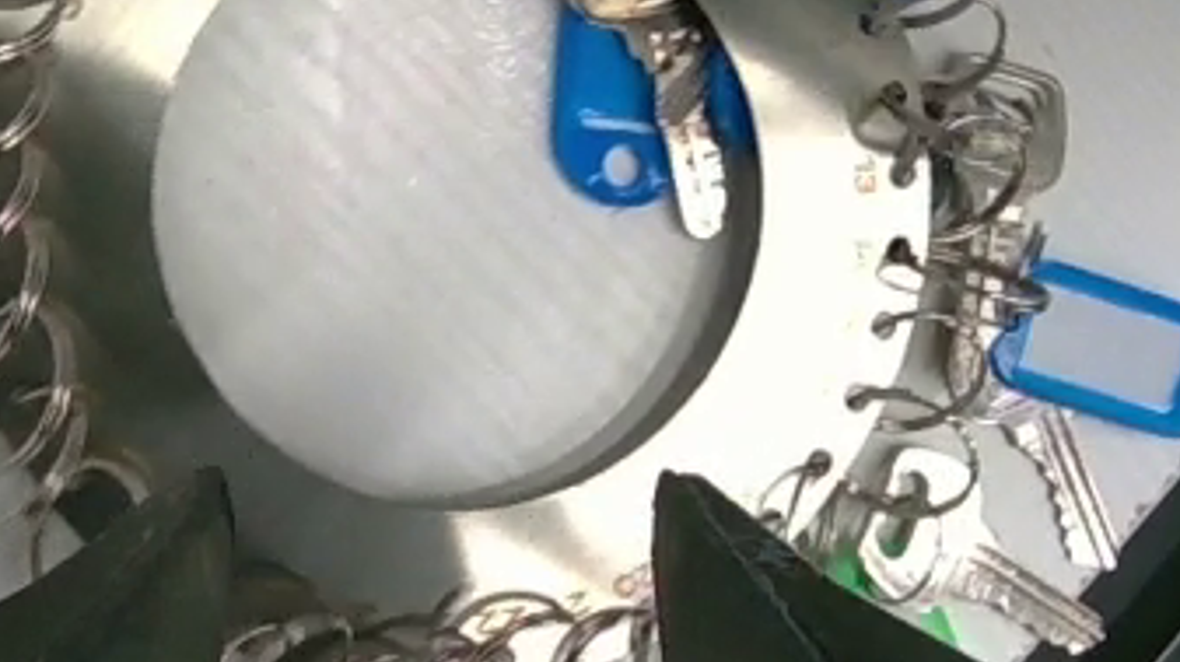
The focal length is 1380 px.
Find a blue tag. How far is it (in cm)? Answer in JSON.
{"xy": [1111, 341], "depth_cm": 22.4}
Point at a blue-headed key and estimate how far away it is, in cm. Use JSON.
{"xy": [614, 117], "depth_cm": 19.7}
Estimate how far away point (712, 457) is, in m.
0.204
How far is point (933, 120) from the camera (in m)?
0.210
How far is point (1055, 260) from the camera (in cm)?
22.0
